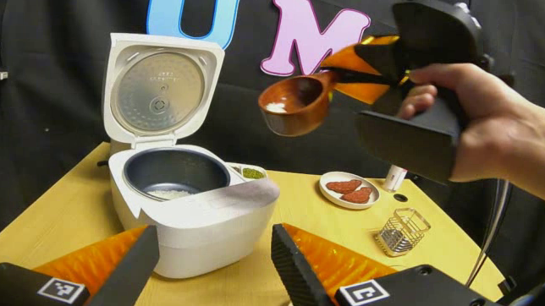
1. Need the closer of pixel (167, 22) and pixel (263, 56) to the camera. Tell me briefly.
Pixel (167, 22) sits closer.
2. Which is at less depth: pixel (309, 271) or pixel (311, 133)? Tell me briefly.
Pixel (309, 271) is nearer the lens.
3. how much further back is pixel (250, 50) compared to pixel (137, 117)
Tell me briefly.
Looks like 31.1cm.
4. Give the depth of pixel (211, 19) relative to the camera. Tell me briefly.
Around 73.2cm.
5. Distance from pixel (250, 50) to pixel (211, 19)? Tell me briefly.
roughly 17.4cm
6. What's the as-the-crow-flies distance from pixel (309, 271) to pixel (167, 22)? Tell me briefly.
That's roughly 85.3cm.
